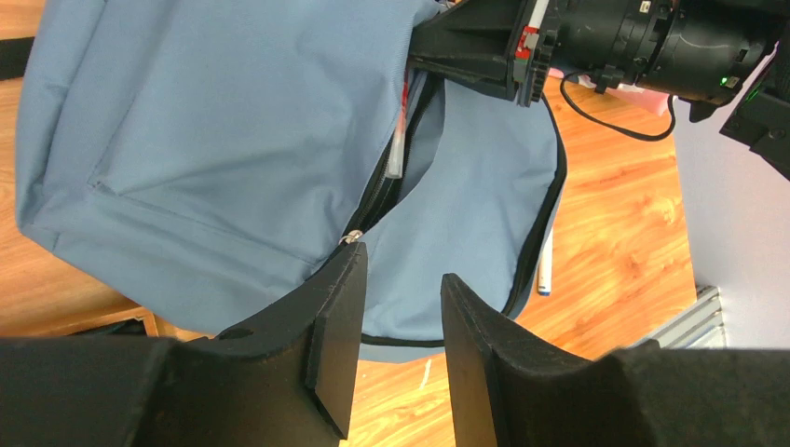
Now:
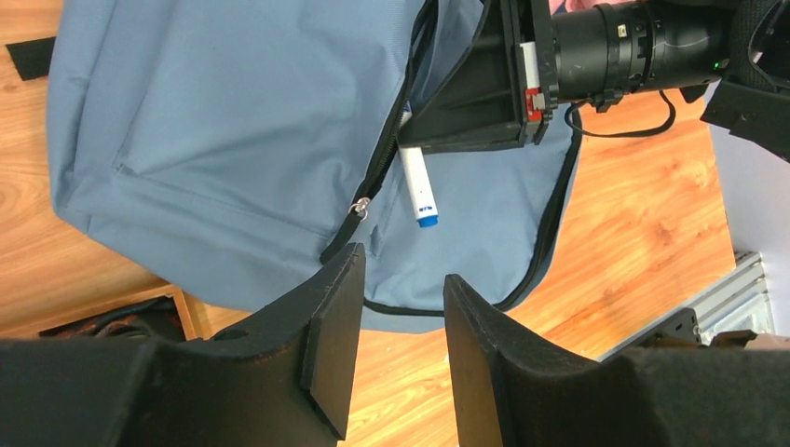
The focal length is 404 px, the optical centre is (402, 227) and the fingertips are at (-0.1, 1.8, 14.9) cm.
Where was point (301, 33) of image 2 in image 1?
[299, 55]
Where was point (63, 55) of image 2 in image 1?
[41, 60]
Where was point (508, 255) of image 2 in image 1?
[488, 285]
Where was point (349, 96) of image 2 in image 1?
[344, 122]
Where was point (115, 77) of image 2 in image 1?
[97, 88]
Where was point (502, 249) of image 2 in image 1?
[483, 279]
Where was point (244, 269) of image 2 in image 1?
[223, 294]
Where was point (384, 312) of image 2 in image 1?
[366, 342]
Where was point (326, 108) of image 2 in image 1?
[320, 133]
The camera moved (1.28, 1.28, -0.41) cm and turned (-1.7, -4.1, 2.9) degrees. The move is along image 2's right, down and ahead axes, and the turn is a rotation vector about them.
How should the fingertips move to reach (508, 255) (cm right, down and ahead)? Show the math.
Match in image 1: (488, 285)
Lens distortion: small
Without the rotation = (488, 285) rotated by (1.7, 4.1, -2.9) degrees = (521, 269)
Disparity in y = 269 - 255 = 14 px
Pixels from centre = 269 - 227 = 42 px
Depth = (focal length × move down - pixels from centre × move ahead) / disparity = (404 × 1.28 - 42 × (-0.41)) / 14 = (517.12 - (-17.22)) / 14 = 534.34 / 14 = 38.2 cm
Right of the camera = (x - centre x) × depth / focal length = (508 - 402) × 38.2 / 404 = 10.0 cm
Down from the camera = (y - centre y) × depth / focal length = (255 - 227) × 38.2 / 404 = 2.6 cm
From the fingertips = (right, down, depth) - fingertips = (10.0, 2.6, 38.2) - (-0.1, 1.8, 14.9) = (10.1, 0.8, 23.3) cm
Between the fingers? no
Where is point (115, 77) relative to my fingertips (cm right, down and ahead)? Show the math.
Match in image 1: (97, 88)
Lens distortion: small
Without the rotation = (97, 88) rotated by (1.7, 4.1, -2.9) degrees = (131, 96)
Disparity in y = 96 - 77 = 19 px
Pixels from centre = 96 - 227 = -131 px
Depth = (focal length × move down - pixels from centre × move ahead) / disparity = (404 × 1.28 - (-131) × (-0.41)) / 19 = (517.12 - 53.71) / 19 = 463.41 / 19 = 24.4 cm
Right of the camera ≈ -17.7 cm
Down from the camera ≈ -9.2 cm
From the fingertips = (right, down, depth) - fingertips = (-17.7, -9.2, 24.4) - (-0.1, 1.8, 14.9) = (-17.6, -11.0, 9.5) cm
Between the fingers? no
